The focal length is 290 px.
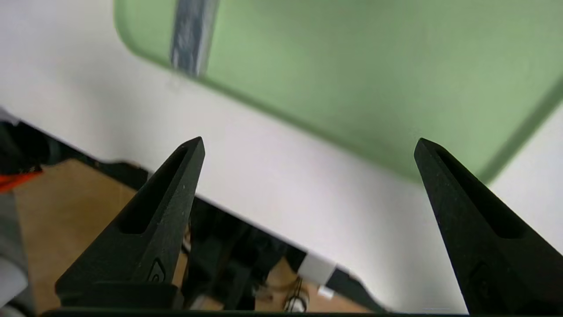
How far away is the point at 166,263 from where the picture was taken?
0.088m

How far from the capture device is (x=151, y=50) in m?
0.296

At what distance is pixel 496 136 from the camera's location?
24.0 centimetres

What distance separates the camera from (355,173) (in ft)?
0.936

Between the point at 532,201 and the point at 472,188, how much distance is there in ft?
0.723

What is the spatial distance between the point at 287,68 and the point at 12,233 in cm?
253.7

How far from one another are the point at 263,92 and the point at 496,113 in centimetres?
20.3

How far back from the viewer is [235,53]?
274mm

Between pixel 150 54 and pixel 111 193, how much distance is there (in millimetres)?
1538

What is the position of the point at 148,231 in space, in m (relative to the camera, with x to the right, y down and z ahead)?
(-0.037, 0.019, 0.078)

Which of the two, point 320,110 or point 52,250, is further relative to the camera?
point 52,250

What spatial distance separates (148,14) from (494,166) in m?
0.355

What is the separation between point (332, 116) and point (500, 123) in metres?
0.139

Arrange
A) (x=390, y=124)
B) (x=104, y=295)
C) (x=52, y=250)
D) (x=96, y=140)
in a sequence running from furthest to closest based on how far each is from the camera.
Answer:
1. (x=52, y=250)
2. (x=96, y=140)
3. (x=390, y=124)
4. (x=104, y=295)

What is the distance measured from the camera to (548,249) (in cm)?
7.4

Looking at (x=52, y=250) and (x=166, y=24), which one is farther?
(x=52, y=250)

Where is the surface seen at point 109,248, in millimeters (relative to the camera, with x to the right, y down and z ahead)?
(-45, 22, 73)

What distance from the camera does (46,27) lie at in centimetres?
32.7

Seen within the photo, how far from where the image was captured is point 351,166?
0.284 metres

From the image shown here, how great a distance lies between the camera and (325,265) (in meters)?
0.352

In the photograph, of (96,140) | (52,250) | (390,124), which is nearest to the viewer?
(390,124)

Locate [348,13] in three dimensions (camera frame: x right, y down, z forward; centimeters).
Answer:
(5.4, -12.4, 23.8)

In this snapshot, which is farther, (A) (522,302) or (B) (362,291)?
(B) (362,291)
